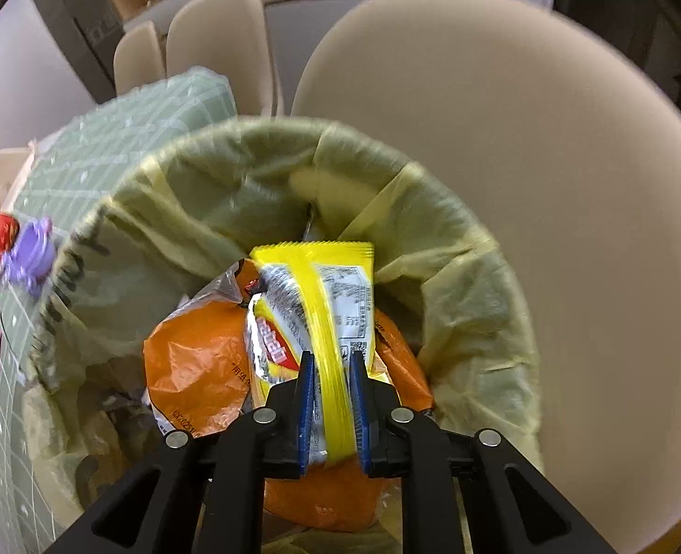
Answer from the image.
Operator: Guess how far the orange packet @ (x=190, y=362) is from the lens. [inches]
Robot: ~4.7 inches.
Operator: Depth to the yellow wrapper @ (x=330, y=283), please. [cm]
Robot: ~12.4 centimeters.
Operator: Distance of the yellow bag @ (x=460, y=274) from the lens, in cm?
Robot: ~11.4 centimeters.
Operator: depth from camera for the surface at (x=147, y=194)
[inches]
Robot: ~4.9 inches.
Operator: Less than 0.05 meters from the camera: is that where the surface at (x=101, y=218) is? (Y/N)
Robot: N.
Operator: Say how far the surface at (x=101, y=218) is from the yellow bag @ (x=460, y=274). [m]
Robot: ~0.180 meters.
